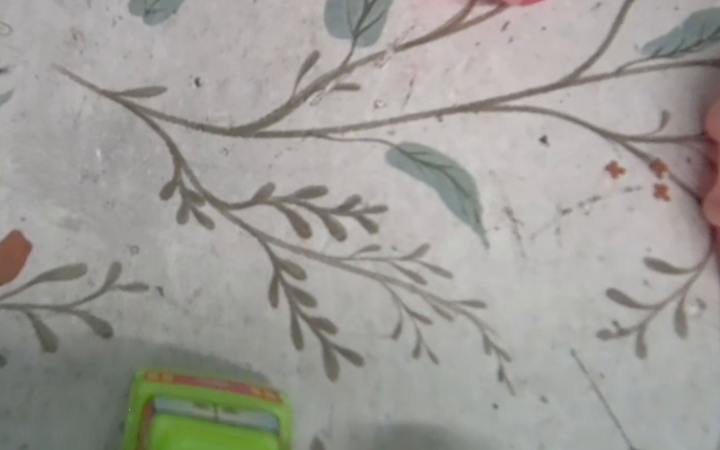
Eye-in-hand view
### Looking at this photo, what's the depth of the spot at pixel [205, 271]? In centimetres, please.
12.0 centimetres

### The spot at pixel [286, 212] — depth? In centimetres, please.
12.7 centimetres

### What's the distance to the spot at pixel [402, 355] from the camera position? In centimetres, please.
13.0 centimetres

### Which of the spot at pixel [12, 61] or the spot at pixel [469, 94] is the shorter distance from the camera?
the spot at pixel [12, 61]

### From the spot at pixel [205, 271], how far is the spot at pixel [402, 355]? In centimetres, please.
4.2 centimetres

